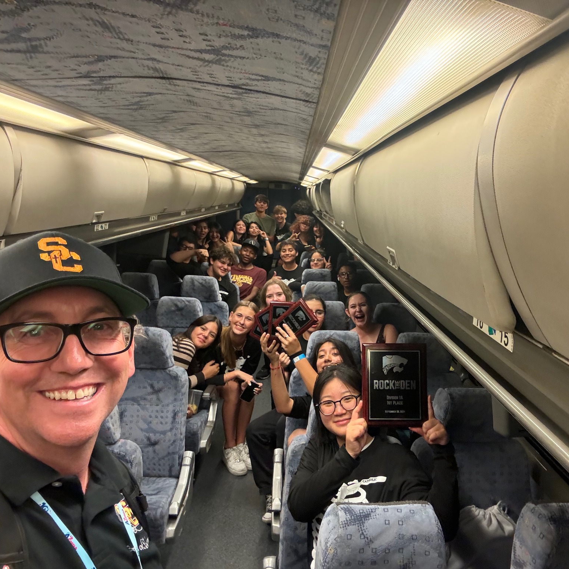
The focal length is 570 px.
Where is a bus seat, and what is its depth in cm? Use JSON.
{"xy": [159, 431], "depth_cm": 241.6}
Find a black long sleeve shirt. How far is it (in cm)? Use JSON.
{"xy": [374, 480], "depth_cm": 170.4}
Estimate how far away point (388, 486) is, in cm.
169.6
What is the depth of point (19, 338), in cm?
105.1
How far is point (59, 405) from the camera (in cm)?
106.9
